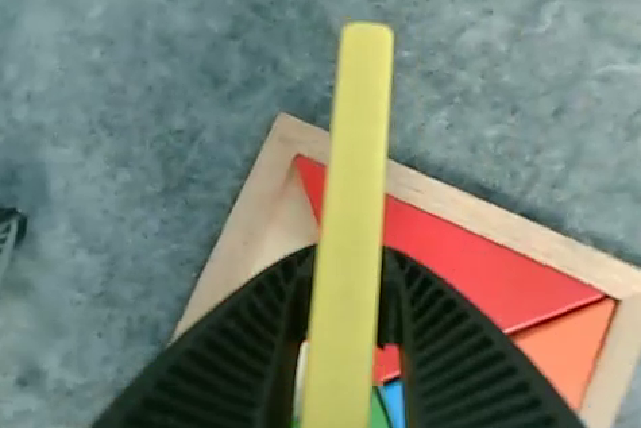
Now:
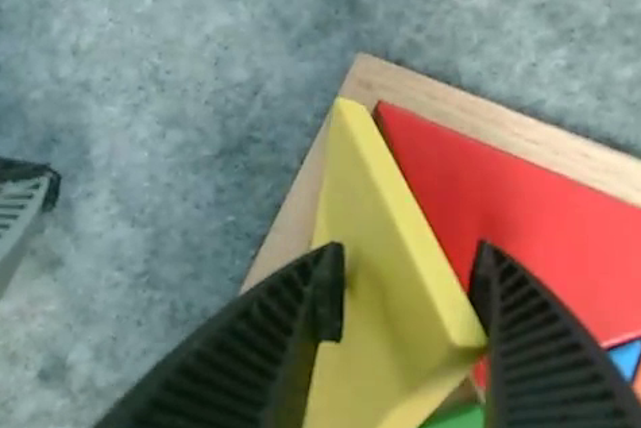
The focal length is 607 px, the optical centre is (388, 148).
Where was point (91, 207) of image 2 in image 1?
[52, 236]
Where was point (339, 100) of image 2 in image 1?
[264, 155]
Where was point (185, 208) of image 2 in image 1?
[134, 237]
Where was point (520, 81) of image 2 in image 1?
[410, 136]
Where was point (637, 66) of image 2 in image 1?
[501, 127]
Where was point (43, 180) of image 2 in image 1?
[13, 223]
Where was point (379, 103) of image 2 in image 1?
[297, 155]
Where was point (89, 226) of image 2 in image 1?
[52, 253]
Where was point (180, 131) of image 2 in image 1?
[127, 171]
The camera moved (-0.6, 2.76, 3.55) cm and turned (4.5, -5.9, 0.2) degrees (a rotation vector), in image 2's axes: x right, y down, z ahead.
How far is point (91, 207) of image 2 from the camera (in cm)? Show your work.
In image 1: (52, 236)
Lens distortion: small
Corrected for the turn = (52, 236) rotated by (-4.5, 5.9, -0.2) degrees = (126, 281)
Disparity in y = 281 - 207 = 74 px
Pixels from centre = 281 - 148 = 133 px
Depth = (focal length × move down - pixels from centre × move ahead) / disparity = (607 × 2.76 - 133 × 3.55) / 74 = (1675.32 - 472.15) / 74 = 1203.17 / 74 = 16.3 cm
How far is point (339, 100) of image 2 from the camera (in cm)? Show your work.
In image 1: (264, 155)
Lens distortion: small
Corrected for the turn = (264, 155) rotated by (-4.5, 5.9, -0.2) degrees = (328, 203)
Disparity in y = 203 - 100 = 103 px
Pixels from centre = 203 - 148 = 55 px
Depth = (focal length × move down - pixels from centre × move ahead) / disparity = (607 × 2.76 - 55 × 3.55) / 103 = (1675.32 - 195.25) / 103 = 1480.07 / 103 = 14.4 cm
